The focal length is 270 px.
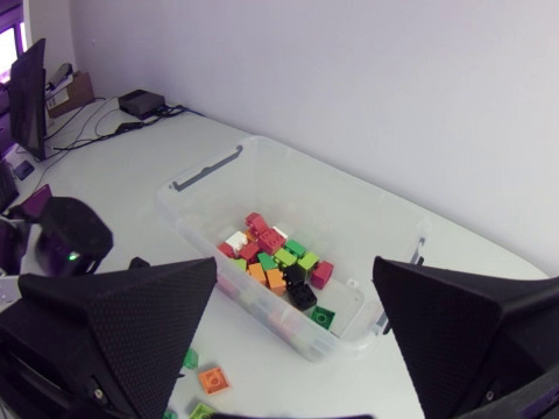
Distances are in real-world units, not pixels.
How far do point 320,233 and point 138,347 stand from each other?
347 millimetres

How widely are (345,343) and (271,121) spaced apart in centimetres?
62.3

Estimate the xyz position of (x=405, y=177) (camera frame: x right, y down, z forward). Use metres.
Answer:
(0.281, -0.070, 0.541)

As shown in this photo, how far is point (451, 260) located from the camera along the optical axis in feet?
1.407

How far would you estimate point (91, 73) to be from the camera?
4.776 ft

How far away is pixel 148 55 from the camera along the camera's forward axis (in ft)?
2.861

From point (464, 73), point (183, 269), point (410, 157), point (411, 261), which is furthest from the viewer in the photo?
point (410, 157)

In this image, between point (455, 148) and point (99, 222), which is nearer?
point (99, 222)

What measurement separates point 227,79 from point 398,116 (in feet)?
1.626

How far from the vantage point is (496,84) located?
0.306m

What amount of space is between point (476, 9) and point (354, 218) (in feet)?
1.376

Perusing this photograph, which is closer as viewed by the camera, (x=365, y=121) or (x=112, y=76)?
(x=365, y=121)

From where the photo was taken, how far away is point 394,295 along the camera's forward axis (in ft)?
0.280

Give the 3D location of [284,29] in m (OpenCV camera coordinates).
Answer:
(0.005, -0.408, 0.503)

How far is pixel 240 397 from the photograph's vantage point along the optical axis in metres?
0.278

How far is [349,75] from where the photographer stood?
1.593 ft

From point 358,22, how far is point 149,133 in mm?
694

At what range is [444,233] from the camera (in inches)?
18.89

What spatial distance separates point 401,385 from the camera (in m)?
0.278

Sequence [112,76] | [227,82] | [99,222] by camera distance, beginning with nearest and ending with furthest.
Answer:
[99,222] < [227,82] < [112,76]

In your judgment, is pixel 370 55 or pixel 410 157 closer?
pixel 370 55

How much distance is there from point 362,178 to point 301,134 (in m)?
0.193

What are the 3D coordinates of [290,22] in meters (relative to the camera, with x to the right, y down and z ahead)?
(0.018, -0.415, 0.484)
